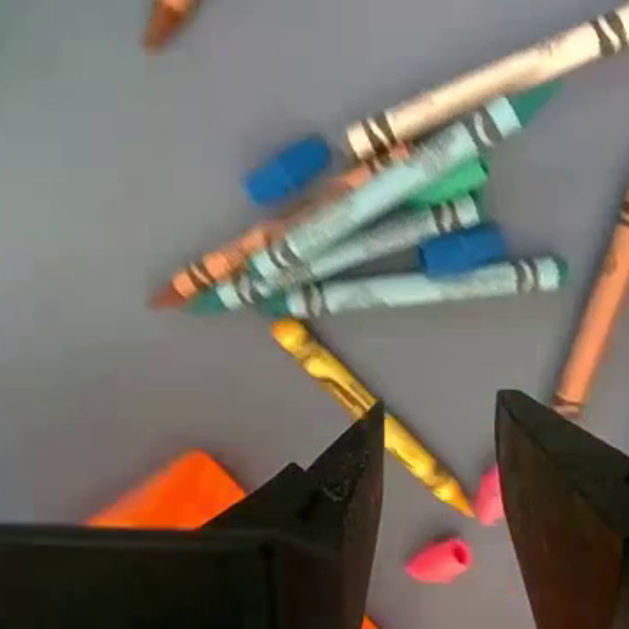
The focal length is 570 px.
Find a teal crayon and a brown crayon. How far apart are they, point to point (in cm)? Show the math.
Teal crayon: pixel (533, 273), depth ≈ 15.9 cm
Brown crayon: pixel (219, 264), depth ≈ 16.0 cm
Difference across the image ≈ 8.8 cm
Depth difference = 16.0 - 15.9 = 0.1 cm
Distance = √(difference across the image² + depth difference²) = √(8.8² + 0.1²) = 8.8 cm
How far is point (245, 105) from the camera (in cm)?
15.1
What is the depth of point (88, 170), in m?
0.16
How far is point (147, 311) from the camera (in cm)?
17.4
